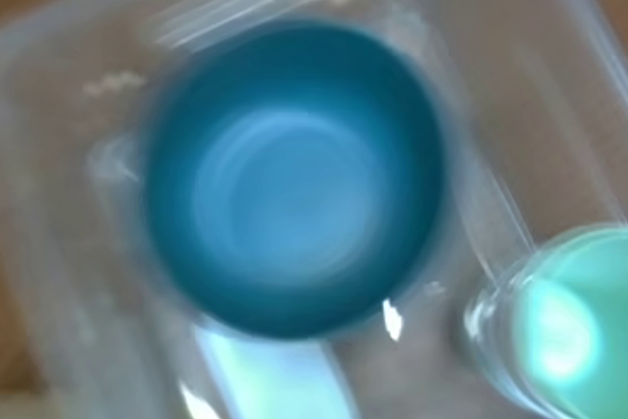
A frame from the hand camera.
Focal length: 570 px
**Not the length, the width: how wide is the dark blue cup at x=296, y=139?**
16.1 centimeters

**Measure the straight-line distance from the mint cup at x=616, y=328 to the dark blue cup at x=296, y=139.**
19.7 centimeters

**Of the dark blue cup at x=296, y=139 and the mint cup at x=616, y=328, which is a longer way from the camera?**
The dark blue cup

